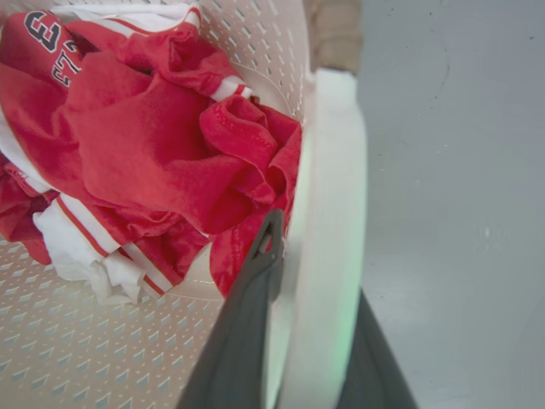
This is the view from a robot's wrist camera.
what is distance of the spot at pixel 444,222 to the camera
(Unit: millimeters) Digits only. 218
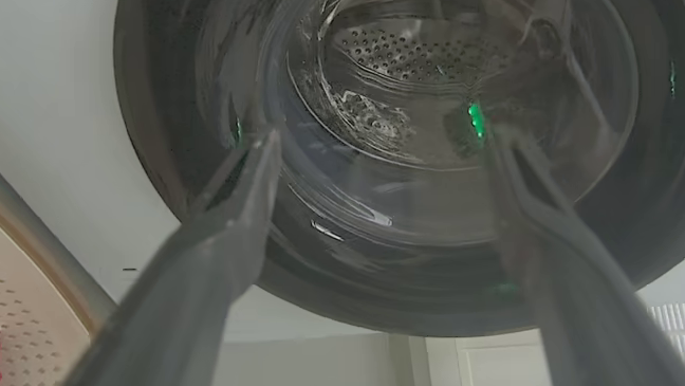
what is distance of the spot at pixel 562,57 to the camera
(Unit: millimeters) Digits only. 392
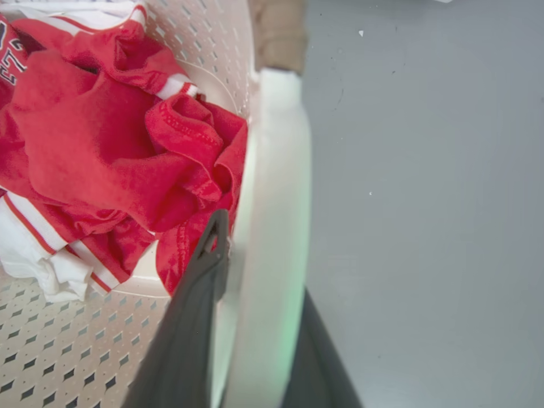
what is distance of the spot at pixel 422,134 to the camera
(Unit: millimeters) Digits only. 361
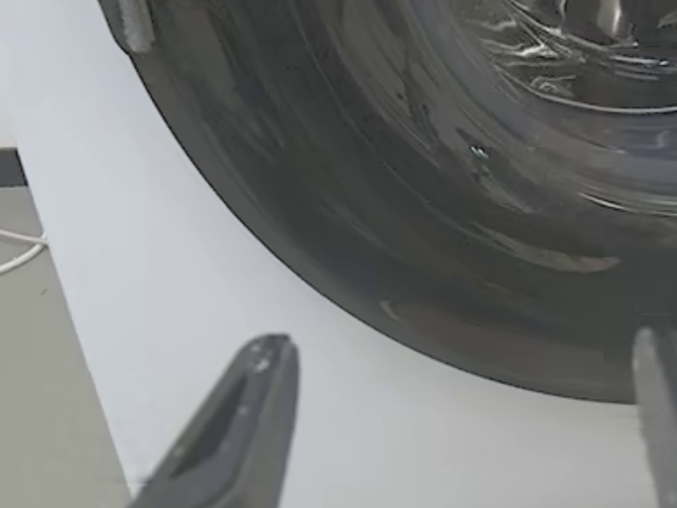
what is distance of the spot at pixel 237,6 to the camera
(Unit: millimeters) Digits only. 321
